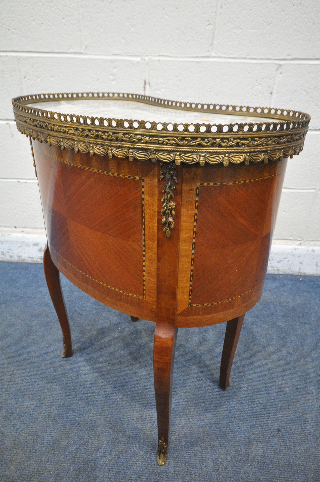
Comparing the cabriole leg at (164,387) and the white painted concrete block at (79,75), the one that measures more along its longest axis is the white painted concrete block.
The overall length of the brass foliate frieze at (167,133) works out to 47.7 cm.
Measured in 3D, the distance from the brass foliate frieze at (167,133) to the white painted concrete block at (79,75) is 97.7 cm.
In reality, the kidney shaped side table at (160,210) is 60.3 cm wide.
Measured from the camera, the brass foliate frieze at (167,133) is 60.8 cm away.
